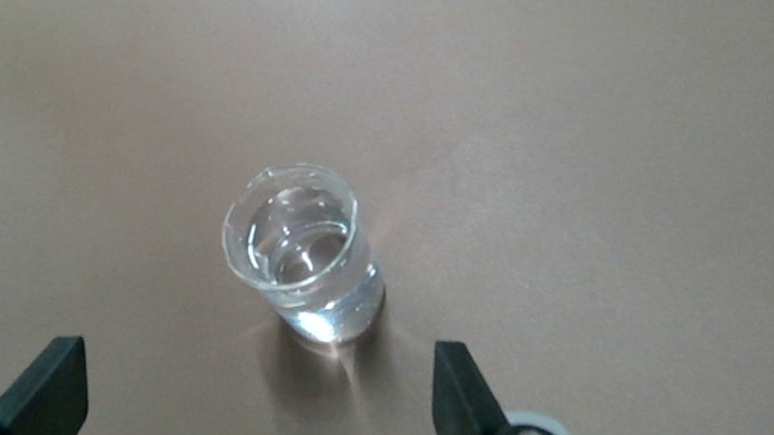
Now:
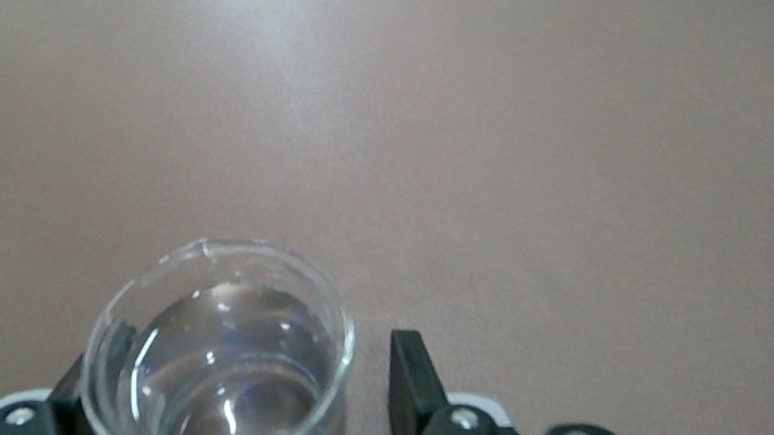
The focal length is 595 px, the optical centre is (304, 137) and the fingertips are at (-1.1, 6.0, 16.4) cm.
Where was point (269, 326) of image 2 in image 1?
[314, 207]
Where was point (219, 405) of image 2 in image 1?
[300, 255]
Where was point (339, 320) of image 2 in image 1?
[349, 197]
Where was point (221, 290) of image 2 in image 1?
[283, 193]
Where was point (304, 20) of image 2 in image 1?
out of view
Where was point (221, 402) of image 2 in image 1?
[300, 253]
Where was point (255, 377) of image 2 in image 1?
[316, 236]
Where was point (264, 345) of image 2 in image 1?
[315, 218]
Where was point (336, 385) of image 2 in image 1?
[353, 225]
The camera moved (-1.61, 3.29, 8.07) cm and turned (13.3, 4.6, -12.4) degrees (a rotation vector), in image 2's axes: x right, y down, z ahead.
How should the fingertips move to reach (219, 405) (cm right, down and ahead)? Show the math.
Match in image 1: (300, 255)
Lens distortion: small, but the shift is too small to rely on once the turn is undone
Depth by eye ≈ 14.5 cm
Right of the camera = (x - centre x) · depth / focal length = (219 - 304) · 14.5 / 595 = -2.1 cm
Down from the camera = (y - centre y) · depth / focal length = (405 - 137) · 14.5 / 595 = 6.5 cm
From the fingertips = (right, down, depth) - fingertips = (-2.1, 6.5, 14.5) - (-1.1, 6.0, 16.4) = (-1.0, 0.5, -1.9) cm
If I closed now, would that point be between the fingertips? yes
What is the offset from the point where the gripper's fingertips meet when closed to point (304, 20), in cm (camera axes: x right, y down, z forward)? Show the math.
Match in image 1: out of view, so can't triangulate
Depth by eye ≈ 32.4 cm
Right of the camera = (x - centre x) · depth / focal length = (304 - 304) · 32.4 / 595 = 0.0 cm
Down from the camera = (y - centre y) · depth / focal length = (20 - 137) · 32.4 / 595 = -6.4 cm
From the fingertips = (right, down, depth) - fingertips = (0.0, -6.4, 32.4) - (-1.1, 6.0, 16.4) = (1.1, -12.4, 16.0) cm
If I closed now, would that point be between the fingertips? no
